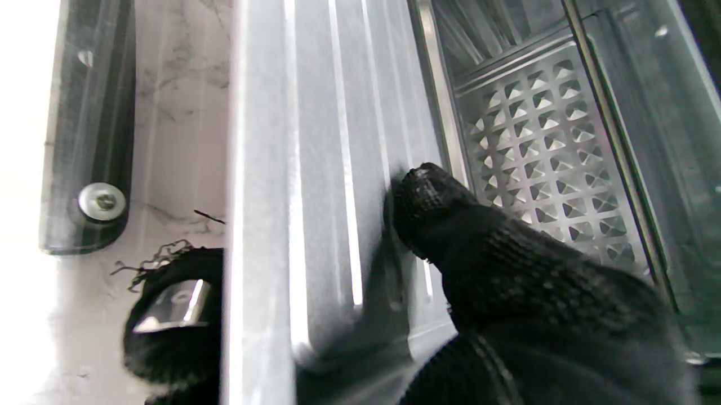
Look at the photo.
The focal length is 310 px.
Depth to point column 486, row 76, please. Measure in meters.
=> Looks like 0.322m.
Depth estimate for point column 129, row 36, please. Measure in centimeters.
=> Somewhere near 10.7cm.
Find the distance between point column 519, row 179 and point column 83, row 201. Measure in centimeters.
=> roughly 32.5cm
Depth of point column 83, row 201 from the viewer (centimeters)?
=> 8.0cm or so.
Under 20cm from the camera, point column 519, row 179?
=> No.
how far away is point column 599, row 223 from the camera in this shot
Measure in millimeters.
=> 263mm or so.
